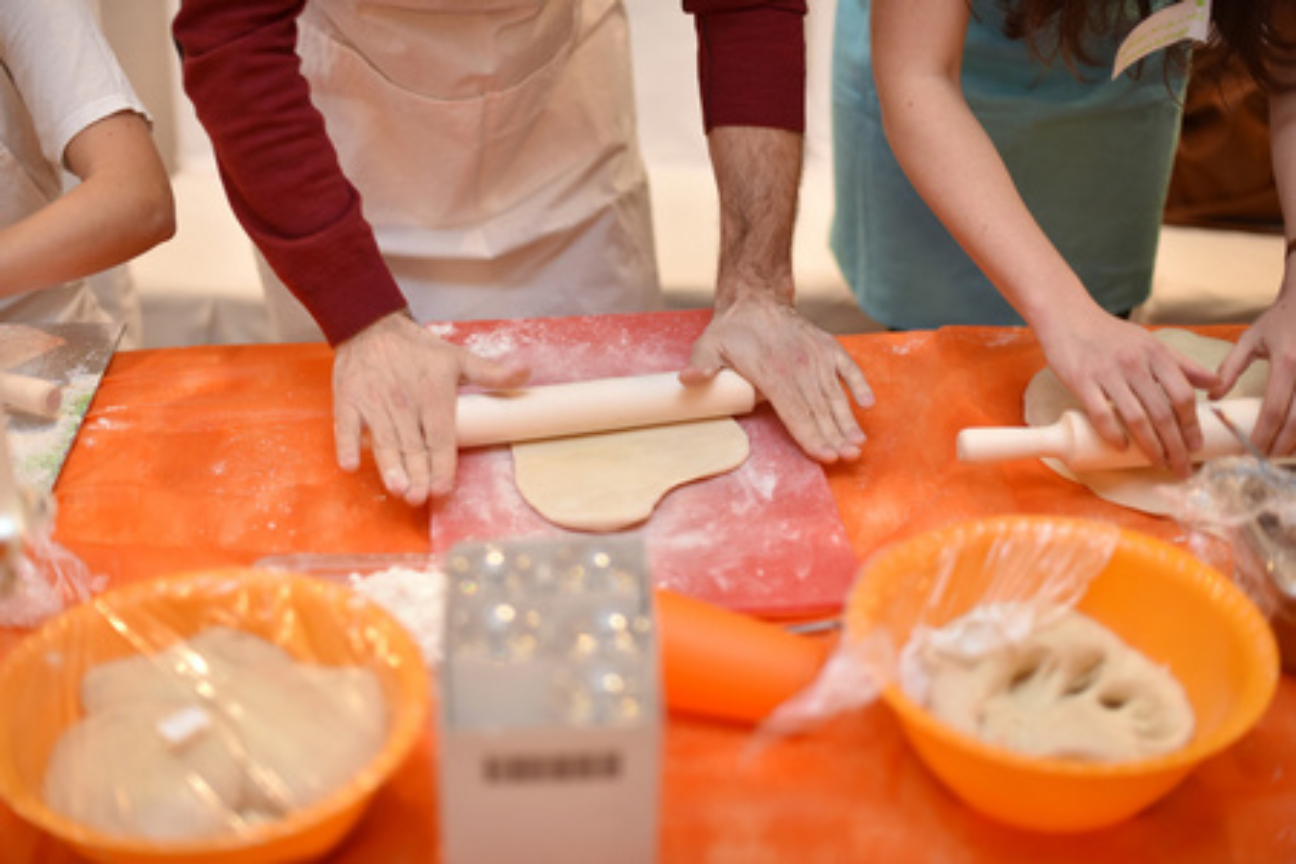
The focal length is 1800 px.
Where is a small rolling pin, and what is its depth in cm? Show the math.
Location: (1095, 447)
Opposite edges: (957, 450), (1254, 427)
Size in pixels = sqrt((1254 - 957)**2 + (450 - 427)**2) = 298 px
Real size ~ 20.8 cm
Distance from the camera = focal length * real size / size in pixels = 1800 * 20.8 / 298 = 125.6 cm
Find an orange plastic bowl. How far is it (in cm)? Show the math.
Location: (1130, 609)
Opposite edges: (848, 637), (1274, 689)
Size in pixels = sqrt((1274 - 848)**2 + (689 - 637)**2) = 429 px
Real size ~ 24.5 cm
Distance from the camera = focal length * real size / size in pixels = 1800 * 24.5 / 429 = 102.8 cm
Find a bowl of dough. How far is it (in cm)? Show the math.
Location: (1058, 666)
Opposite edges: (845, 620), (1271, 695)
Size in pixels = sqrt((1271 - 845)**2 + (695 - 620)**2) = 433 px
Real size ~ 24.9 cm
Distance from the camera = focal length * real size / size in pixels = 1800 * 24.9 / 433 = 103.5 cm
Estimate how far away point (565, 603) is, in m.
0.876
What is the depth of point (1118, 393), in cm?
125.0
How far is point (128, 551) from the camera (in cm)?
120.7
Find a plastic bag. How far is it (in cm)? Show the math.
Location: (960, 597)
Opposite edges: (761, 730), (1113, 525)
Size in pixels = sqrt((1113 - 761)**2 + (730 - 525)**2) = 407 px
Real size ~ 24.3 cm
Distance from the camera = focal length * real size / size in pixels = 1800 * 24.3 / 407 = 107.5 cm
